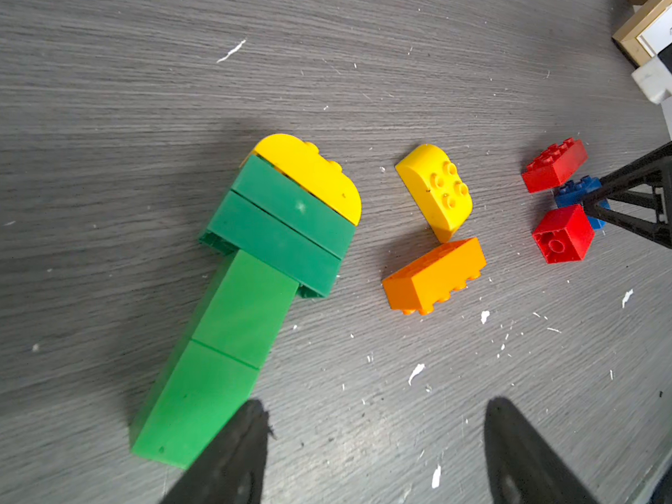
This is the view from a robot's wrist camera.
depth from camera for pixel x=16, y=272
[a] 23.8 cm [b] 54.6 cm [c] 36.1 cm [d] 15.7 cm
[d]
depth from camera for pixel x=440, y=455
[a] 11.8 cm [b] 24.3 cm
[b]
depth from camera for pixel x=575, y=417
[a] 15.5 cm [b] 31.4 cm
[b]
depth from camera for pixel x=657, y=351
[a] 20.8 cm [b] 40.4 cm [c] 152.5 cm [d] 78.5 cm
[b]
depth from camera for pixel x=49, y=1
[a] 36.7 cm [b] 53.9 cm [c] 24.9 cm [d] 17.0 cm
[d]
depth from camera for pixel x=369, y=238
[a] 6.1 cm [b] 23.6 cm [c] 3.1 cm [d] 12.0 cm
[b]
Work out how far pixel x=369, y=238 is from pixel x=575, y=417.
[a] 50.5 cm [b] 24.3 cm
[b]
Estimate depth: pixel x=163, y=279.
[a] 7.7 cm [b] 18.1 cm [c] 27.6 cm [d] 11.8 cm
[b]
